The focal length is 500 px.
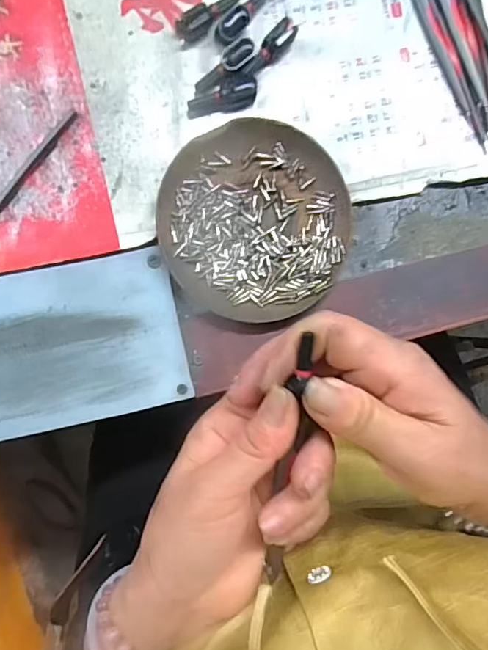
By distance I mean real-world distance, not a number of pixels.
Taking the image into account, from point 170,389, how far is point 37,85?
0.195 metres

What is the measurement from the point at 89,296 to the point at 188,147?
0.105 meters

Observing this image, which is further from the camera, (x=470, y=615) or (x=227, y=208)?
(x=227, y=208)

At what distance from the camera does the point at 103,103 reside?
1.009 feet

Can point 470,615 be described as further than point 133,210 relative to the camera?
No

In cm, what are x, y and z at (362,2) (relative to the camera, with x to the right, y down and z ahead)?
(7.5, -20.4, 32.4)

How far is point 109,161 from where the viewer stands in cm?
30.7

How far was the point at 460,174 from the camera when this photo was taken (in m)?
0.327

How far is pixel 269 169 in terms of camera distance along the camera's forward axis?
0.309 m

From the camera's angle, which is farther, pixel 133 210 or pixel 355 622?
pixel 133 210

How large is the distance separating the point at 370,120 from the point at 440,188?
6.4 centimetres

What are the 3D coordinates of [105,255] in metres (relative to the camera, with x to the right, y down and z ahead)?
(-0.082, -0.041, 0.304)

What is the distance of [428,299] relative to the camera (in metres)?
0.328

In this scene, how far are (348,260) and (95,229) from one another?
0.159 m

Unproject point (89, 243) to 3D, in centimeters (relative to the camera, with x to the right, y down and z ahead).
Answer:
(-9.2, -4.8, 30.5)

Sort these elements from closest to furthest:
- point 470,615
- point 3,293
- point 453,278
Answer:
point 470,615, point 3,293, point 453,278

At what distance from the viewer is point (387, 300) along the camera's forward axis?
327 mm

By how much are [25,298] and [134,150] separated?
0.359 ft

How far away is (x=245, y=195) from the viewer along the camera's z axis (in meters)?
0.310

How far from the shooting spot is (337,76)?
32.1 cm

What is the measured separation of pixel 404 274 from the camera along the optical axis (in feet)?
1.076

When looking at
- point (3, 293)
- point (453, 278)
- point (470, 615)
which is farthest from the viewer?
point (453, 278)

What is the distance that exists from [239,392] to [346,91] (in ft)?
0.694
